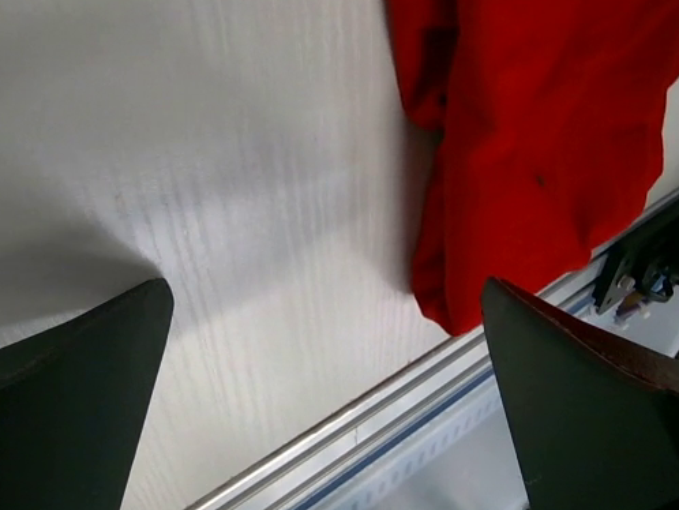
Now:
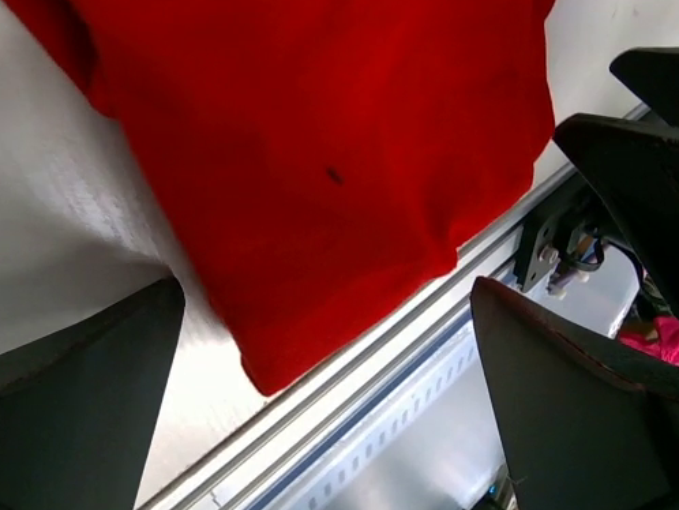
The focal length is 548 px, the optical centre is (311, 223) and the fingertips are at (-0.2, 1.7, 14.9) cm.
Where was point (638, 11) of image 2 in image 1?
out of view
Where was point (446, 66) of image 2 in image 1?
[605, 117]
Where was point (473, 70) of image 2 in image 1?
[622, 121]
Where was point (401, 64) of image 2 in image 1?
[578, 114]
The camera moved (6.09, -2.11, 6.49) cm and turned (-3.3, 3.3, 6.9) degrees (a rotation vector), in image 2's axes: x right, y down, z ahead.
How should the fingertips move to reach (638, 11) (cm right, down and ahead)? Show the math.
In image 1: out of view, so can't triangulate
Depth by eye ≈ 28.9 cm
Right of the camera ≈ 17.7 cm
Down from the camera ≈ -11.4 cm
From the fingertips = (right, down, depth) - fingertips = (17.7, -11.4, 28.9) - (-0.2, 1.7, 14.9) = (17.9, -13.1, 14.0) cm
Between the fingers? no
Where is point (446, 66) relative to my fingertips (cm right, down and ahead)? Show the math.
In image 1: (605, 117)
Lens distortion: small
Corrected for the turn = (605, 117) rotated by (3.3, -3.3, -6.9) degrees = (553, 55)
Disparity in x = 553 - 446 = 107 px
Pixels from centre = 553 - 311 = 242 px
Depth = (focal length · move right - pixels from centre · move ahead) / disparity = (548 · 6.09 - 242 · 6.49) / 107 = (3337.32 - 1570.58) / 107 = 1766.74 / 107 = 16.5 cm
Right of the camera = (x - centre x) · depth / focal length = (446 - 311) · 16.5 / 548 = 4.1 cm
Down from the camera = (y - centre y) · depth / focal length = (66 - 223) · 16.5 / 548 = -4.7 cm
From the fingertips = (right, down, depth) - fingertips = (4.1, -4.7, 16.5) - (-0.2, 1.7, 14.9) = (4.3, -6.4, 1.6) cm
Between the fingers? no
